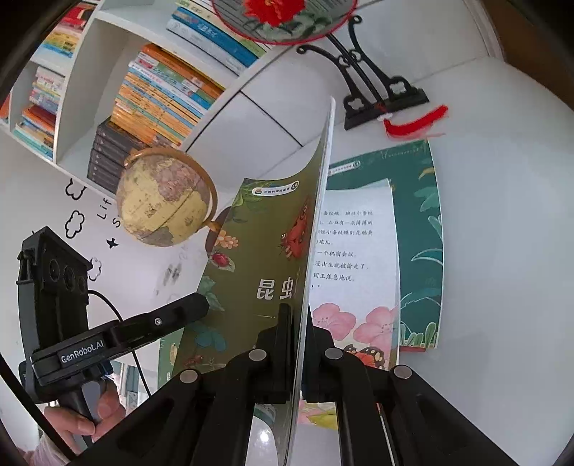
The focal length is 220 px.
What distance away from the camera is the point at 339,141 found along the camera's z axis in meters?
0.333

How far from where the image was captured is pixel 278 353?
80mm

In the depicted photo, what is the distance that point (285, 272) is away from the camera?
168 mm

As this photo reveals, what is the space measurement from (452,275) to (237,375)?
17.4cm

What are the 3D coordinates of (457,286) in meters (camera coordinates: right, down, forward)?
(0.136, 0.026, 0.141)

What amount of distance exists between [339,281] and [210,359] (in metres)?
0.128

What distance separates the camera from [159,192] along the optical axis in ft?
0.959

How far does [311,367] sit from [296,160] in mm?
398

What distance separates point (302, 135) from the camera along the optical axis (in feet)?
1.285

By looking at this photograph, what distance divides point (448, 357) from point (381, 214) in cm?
14.6

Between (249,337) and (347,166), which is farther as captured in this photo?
(347,166)

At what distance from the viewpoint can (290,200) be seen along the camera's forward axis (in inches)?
7.63

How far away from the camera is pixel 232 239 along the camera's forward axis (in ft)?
0.644

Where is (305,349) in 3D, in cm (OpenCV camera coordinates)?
(0.6, 3.8, 8.2)

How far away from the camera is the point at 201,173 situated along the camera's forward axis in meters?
0.339

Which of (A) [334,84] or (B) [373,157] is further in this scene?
(A) [334,84]

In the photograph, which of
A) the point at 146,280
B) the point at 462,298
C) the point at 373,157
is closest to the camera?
the point at 462,298

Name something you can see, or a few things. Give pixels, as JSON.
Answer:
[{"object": "bookshelf", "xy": [151, 82]}]
